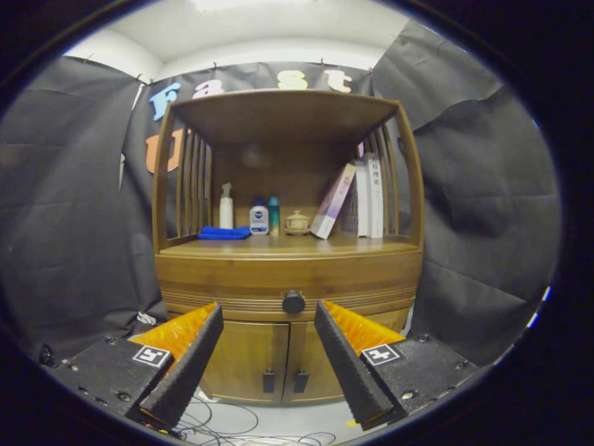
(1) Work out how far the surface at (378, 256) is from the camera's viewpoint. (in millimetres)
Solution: 345 millimetres
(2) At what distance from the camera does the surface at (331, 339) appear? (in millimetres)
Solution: 104 millimetres
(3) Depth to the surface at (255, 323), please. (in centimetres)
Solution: 32.9 centimetres
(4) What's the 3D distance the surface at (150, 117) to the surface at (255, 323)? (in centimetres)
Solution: 143.1 centimetres
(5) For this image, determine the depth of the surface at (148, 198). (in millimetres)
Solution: 847 millimetres
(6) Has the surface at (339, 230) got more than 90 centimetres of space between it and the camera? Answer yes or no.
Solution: no
